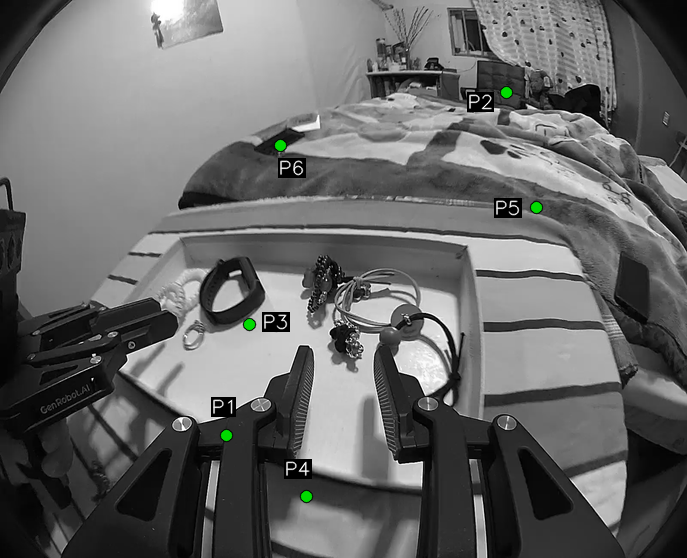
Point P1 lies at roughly 2.5 inches from the camera.
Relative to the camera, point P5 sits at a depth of 13.8 inches.
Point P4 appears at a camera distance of 4.0 inches.
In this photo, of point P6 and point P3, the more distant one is point P6.
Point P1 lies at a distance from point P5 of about 19.8 inches.
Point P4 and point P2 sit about 98.1 inches from each other.
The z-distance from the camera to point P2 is 53.8 inches.
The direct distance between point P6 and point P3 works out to 28.1 inches.
